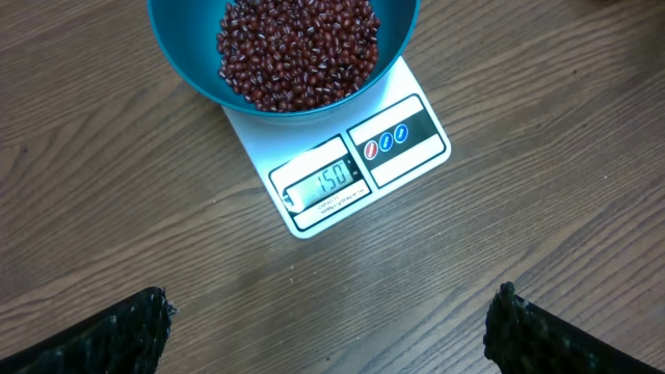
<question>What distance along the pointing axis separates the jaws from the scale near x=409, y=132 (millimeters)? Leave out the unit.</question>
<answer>202</answer>
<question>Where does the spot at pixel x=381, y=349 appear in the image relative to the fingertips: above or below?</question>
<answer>below</answer>
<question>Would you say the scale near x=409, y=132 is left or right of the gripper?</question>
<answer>right</answer>
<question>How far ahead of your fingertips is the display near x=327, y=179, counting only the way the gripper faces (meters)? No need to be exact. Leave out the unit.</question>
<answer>0.18</answer>
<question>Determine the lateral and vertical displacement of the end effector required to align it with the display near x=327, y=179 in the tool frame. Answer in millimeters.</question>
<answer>5 to the left, 43 down</answer>
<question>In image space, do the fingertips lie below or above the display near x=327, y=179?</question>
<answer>below</answer>
